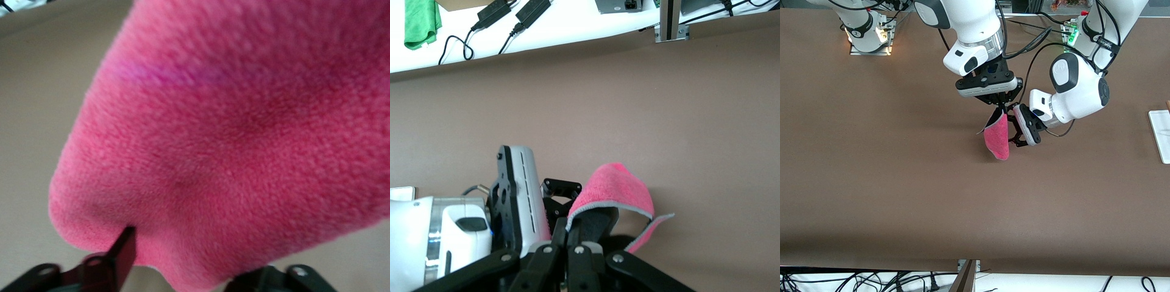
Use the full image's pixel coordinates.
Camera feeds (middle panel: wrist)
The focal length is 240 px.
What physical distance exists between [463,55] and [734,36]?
2.673 ft

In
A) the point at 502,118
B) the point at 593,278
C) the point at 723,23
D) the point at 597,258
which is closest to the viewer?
the point at 593,278

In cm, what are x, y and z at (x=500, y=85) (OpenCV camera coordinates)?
(-26.9, -19.2, 73.1)

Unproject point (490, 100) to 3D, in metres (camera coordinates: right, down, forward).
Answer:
(-0.300, -0.144, 0.731)

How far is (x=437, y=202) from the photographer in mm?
210

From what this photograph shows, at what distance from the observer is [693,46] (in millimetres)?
572

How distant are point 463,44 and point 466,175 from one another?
0.463 meters

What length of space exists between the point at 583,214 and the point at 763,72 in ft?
1.865

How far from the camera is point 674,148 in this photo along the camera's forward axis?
54.1cm

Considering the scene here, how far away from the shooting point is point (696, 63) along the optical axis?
0.562 meters

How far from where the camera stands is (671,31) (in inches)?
21.89

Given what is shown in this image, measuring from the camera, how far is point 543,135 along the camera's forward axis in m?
0.651

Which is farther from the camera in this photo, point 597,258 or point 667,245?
point 667,245

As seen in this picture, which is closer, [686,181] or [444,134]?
[686,181]

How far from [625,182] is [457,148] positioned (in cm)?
70.1

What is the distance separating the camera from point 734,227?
47.6cm

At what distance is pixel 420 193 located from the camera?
748mm

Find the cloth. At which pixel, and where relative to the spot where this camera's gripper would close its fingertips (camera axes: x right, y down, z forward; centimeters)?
(615, 188), offset (3.1, -3.0, 0.1)
